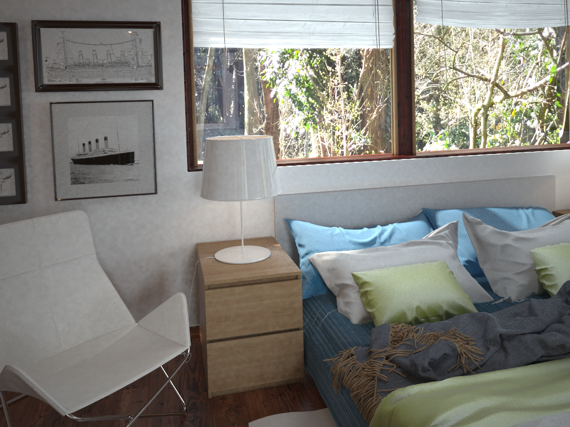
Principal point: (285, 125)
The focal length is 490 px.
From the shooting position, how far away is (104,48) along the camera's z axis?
2495 millimetres

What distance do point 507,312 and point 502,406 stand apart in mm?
694

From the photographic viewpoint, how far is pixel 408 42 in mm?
3075

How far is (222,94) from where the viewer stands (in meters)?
2.82

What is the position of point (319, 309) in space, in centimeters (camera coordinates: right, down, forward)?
(16, 87, 230)

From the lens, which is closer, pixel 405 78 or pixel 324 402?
pixel 324 402

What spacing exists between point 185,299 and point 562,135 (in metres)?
2.79

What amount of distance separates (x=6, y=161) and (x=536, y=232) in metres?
2.76

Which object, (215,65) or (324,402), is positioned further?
(215,65)

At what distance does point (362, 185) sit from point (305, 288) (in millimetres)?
751

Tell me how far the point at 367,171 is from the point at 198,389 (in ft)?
4.77

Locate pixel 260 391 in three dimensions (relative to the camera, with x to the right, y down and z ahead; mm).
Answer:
(-109, 1169, 2134)

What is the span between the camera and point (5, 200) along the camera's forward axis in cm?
240

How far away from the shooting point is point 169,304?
2.04 m

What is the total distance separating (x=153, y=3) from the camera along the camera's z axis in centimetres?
258

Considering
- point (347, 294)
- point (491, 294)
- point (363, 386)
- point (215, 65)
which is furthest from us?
point (215, 65)

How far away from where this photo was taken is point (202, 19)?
108 inches

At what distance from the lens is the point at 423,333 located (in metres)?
1.85

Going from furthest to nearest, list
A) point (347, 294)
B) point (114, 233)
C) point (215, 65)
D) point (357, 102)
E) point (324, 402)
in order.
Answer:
point (357, 102) → point (215, 65) → point (114, 233) → point (347, 294) → point (324, 402)

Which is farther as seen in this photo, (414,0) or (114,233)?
(414,0)

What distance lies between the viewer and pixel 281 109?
290 centimetres

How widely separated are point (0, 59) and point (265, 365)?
1916 millimetres

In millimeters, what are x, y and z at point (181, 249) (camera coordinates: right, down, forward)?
(-567, 678, 2654)
